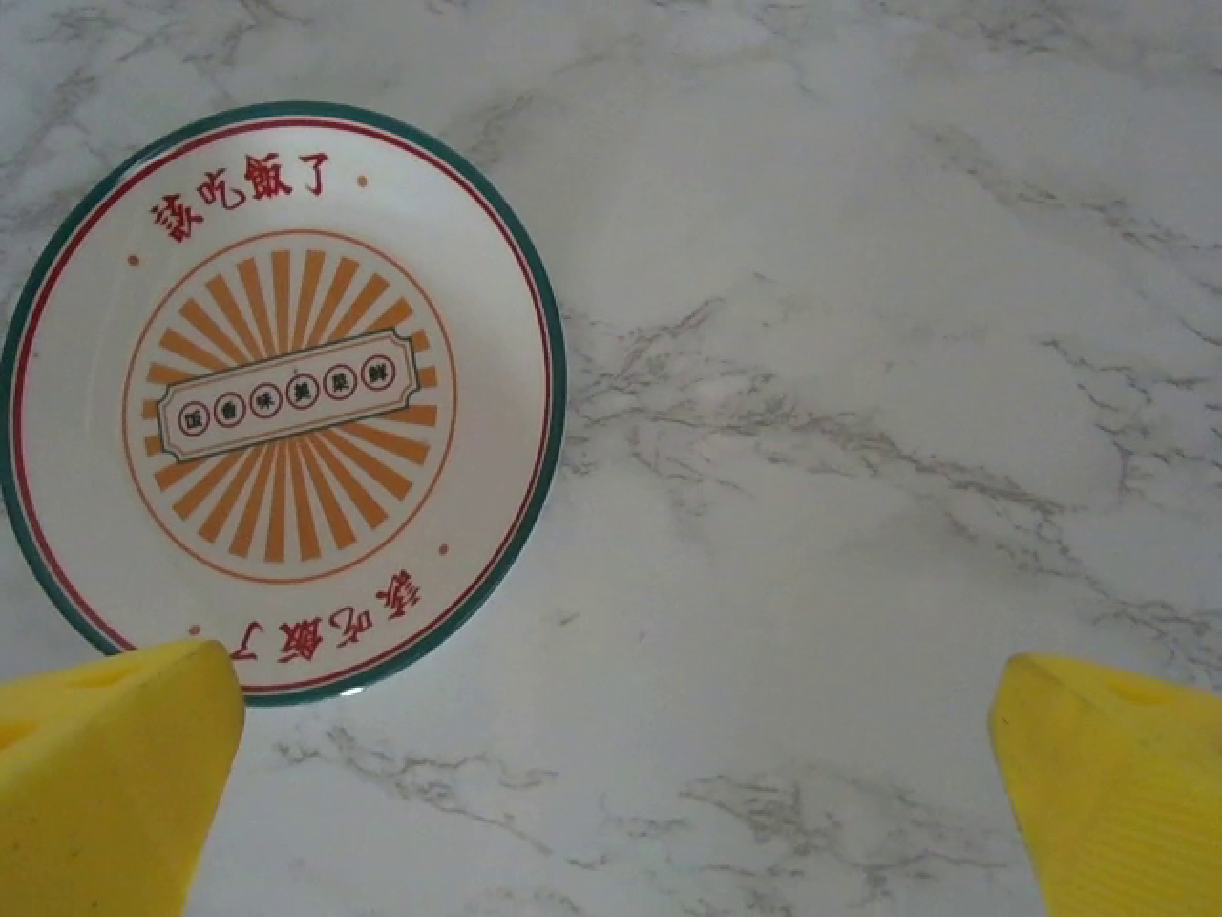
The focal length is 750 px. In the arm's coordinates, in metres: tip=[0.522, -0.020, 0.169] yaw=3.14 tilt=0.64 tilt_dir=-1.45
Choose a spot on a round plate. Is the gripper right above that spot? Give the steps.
Round plate: pixel (281, 371)
Where the gripper would land: (660, 600)
Error right in the picture ≈ -0.134 m
Error up in the picture ≈ 0.077 m
Picture right, in the arm's axes = (cos(yaw), sin(yaw)) = (cos(3.14), sin(3.14)) = (-1.000, 0.002)
Picture up, in the arm's axes = (-sin(yaw), cos(yaw)) = (-0.002, -1.000)
Move = error right × picture right + error up × picture up = -0.134 × (-1.000, 0.002) + 0.077 × (-0.002, -1.000) = (0.134, -0.077) m
New position = tip + move = (0.522, -0.020) + (0.134, -0.077) = (0.656, -0.097) m
Length of the move = √(0.134² + (-0.077)²) = 0.155 m
Lined up (within 0.02 m)? 0.155 ≥ 0.02, so no
